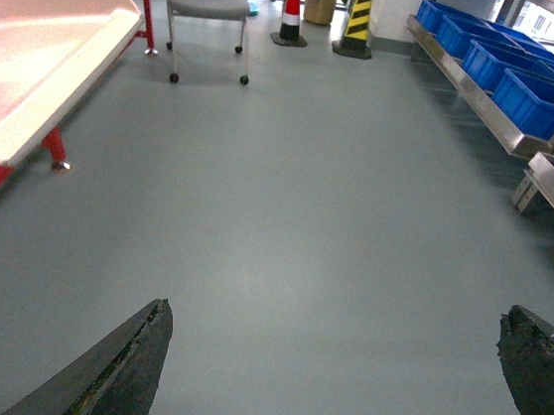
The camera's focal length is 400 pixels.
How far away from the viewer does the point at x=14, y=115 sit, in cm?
23.1

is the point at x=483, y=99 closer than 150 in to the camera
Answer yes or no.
Yes.

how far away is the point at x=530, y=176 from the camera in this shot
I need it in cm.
167.0

